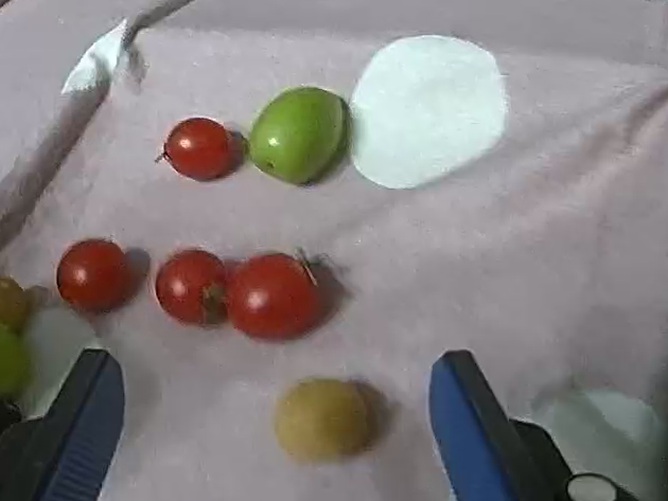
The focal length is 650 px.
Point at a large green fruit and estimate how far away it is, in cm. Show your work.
Location: (300, 126)
Endpoints: (278, 177), (318, 88)
Size in pixels = √((318 − 278)² + (177 − 88)²) = 98 px
Real size ≈ 4.0 cm
Depth = focal length × real size ÷ size in pixels = 650 × 4.0 ÷ 98 = 26.5 cm
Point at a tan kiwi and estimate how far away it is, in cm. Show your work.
Location: (323, 417)
Endpoints: (274, 421), (371, 421)
Size in pixels = 371 − 274 = 97 px
Real size ≈ 2.9 cm
Depth = focal length × real size ÷ size in pixels = 650 × 2.9 ÷ 97 = 19.4 cm
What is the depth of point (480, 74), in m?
0.250
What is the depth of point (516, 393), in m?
0.173
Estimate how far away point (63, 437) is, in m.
0.089
